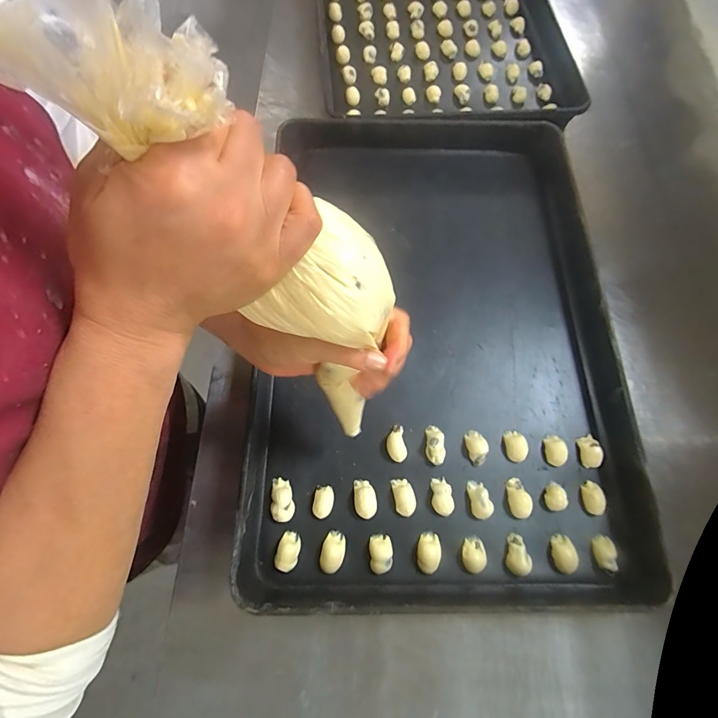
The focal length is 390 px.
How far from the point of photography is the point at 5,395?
0.533 feet

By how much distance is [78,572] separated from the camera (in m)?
0.180

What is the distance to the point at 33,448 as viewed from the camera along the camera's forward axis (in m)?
0.180

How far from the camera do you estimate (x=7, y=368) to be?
0.162m

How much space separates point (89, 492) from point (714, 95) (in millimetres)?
891

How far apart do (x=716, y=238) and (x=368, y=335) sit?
52.8 centimetres

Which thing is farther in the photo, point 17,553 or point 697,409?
point 697,409

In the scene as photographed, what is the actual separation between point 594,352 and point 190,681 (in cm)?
51.0

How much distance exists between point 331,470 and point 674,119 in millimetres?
706

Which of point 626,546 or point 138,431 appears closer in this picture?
point 138,431

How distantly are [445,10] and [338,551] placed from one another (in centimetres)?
86.4

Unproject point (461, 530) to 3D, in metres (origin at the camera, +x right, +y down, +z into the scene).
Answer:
(0.102, 0.172, 0.392)

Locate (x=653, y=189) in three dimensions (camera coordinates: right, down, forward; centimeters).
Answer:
(40.4, -23.2, 53.5)

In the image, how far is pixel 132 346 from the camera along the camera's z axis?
188 millimetres

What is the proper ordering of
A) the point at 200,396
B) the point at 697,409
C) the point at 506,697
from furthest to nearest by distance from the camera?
the point at 200,396 → the point at 697,409 → the point at 506,697

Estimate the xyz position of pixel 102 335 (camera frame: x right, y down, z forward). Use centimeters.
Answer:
(-12.0, -1.1, 18.2)

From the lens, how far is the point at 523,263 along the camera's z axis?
0.495m

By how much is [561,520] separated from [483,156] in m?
0.483

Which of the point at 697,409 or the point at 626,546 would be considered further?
the point at 697,409

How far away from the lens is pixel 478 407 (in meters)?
0.435

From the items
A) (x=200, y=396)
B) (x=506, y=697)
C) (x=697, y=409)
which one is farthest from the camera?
(x=200, y=396)

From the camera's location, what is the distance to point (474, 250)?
1.664ft

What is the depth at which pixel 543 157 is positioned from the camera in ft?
1.738
